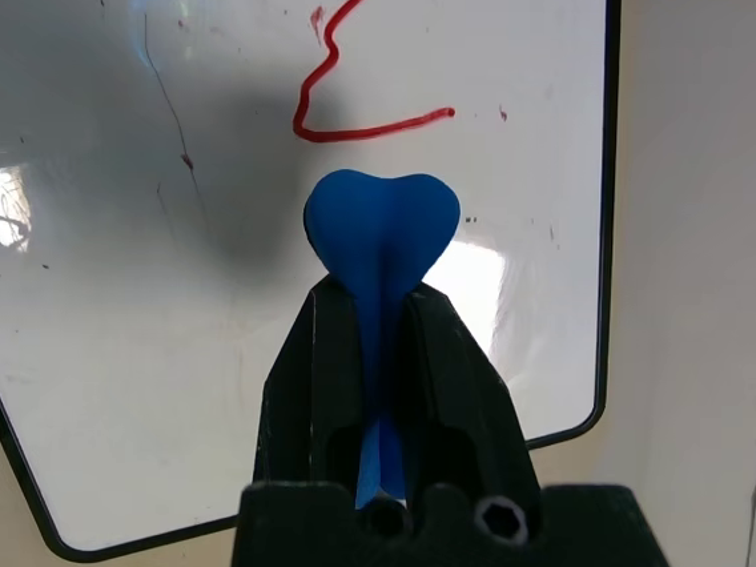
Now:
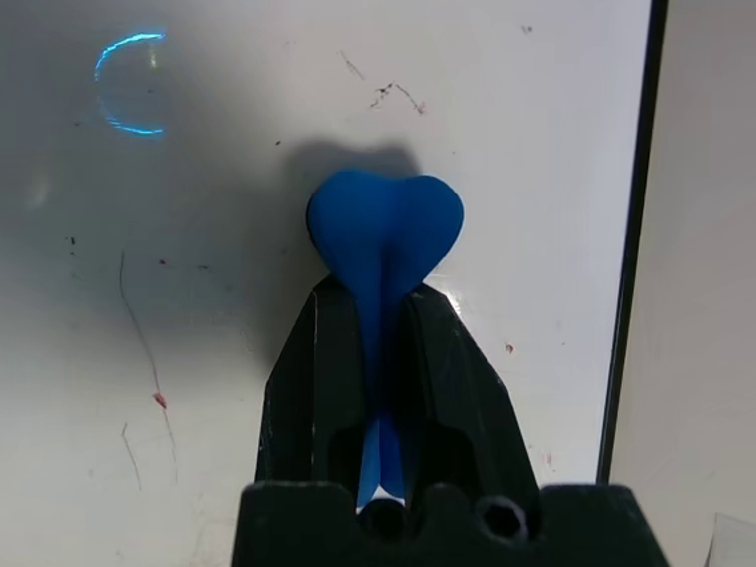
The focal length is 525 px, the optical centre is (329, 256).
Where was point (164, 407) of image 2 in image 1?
[188, 167]
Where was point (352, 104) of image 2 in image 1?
out of view
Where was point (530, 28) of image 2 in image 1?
out of view
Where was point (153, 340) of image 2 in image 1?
[175, 103]
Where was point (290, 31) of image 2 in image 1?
out of view
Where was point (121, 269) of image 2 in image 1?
[143, 37]
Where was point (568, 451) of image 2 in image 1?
[551, 224]
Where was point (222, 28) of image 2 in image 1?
out of view
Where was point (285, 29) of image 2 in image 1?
out of view
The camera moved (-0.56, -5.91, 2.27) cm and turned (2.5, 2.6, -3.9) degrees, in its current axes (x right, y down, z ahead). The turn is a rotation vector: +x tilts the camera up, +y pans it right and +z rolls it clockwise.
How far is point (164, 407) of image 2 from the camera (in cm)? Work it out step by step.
In image 1: (188, 167)
Lens distortion: small
Without the rotation = (188, 167) rotated by (-2.5, -2.6, 3.9) degrees = (169, 179)
Parallax in y = 179 - 407 = -228 px
Pixels from centre = 179 - 256 = -77 px
Depth = (focal length * move down - pixels from centre * move ahead) / parallax = (525 * (-5.91) - (-77) * 2.27) / (-228) = (-3102.75 - (-174.79)) / (-228) = -2927.96 / (-228) = 12.8 cm
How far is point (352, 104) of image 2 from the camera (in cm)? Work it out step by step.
In image 1: out of view, so can't triangulate
Estimated depth ~ 11.8 cm
